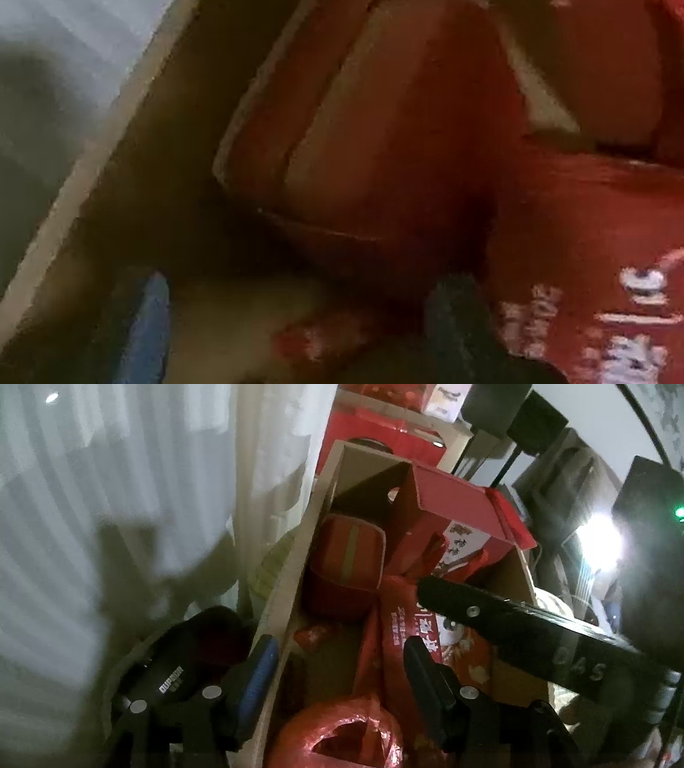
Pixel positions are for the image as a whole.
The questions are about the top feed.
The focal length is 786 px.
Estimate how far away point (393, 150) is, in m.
0.199
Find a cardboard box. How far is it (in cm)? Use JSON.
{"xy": [187, 56], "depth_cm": 21.5}
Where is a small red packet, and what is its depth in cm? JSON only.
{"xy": [339, 335], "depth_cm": 25.4}
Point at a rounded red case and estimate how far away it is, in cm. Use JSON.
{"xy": [364, 118], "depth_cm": 20.8}
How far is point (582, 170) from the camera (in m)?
0.210
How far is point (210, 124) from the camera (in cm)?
22.6
